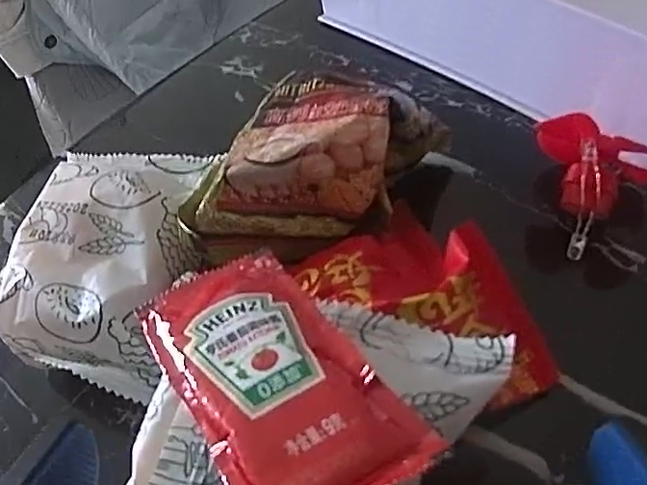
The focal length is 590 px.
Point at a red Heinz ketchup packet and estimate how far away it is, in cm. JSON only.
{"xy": [285, 399], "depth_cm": 11.0}
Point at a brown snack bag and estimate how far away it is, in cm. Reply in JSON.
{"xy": [318, 160], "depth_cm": 17.6}
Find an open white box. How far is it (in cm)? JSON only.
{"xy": [558, 6], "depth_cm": 19.4}
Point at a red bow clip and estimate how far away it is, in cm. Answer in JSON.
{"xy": [588, 169], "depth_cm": 18.6}
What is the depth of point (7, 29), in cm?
63.9
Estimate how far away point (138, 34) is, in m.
0.659
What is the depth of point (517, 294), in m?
0.188
